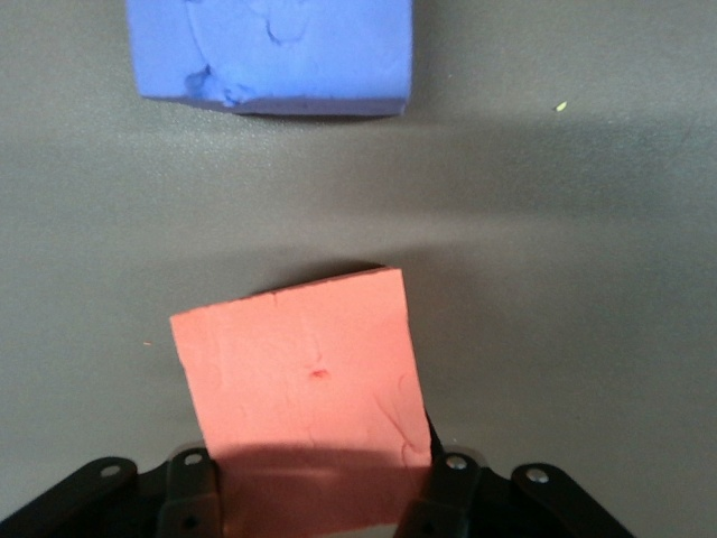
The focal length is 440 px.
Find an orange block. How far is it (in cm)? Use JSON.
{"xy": [303, 370], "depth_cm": 11.1}
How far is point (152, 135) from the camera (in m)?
0.158
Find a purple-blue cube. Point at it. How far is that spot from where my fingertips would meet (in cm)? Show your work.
Where the fingertips would meet: pixel (334, 438), depth ~ 16.4 cm
Purple-blue cube: pixel (269, 54), depth ~ 9.4 cm
Forward = object depth - fingertip depth = 9.4 - 16.4 = -7.0 cm
Right of the fingertips ~ -1.0 cm
Down from the fingertips ~ -11.0 cm
Total distance = sqrt(forward**2 + right**2 + down**2) = sqrt((-7.0)**2 + (-1.0)**2 + (-11.0)**2) = 13.1 cm
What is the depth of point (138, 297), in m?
0.177
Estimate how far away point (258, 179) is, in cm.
16.1
